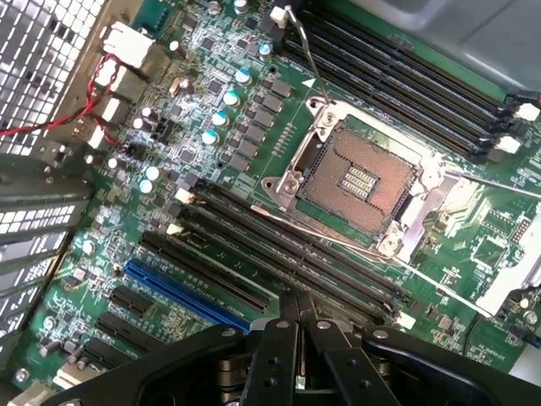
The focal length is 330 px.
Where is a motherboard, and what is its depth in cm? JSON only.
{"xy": [245, 190], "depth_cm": 20.8}
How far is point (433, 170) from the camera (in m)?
0.200
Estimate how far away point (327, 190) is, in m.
0.203
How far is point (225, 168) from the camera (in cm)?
20.8
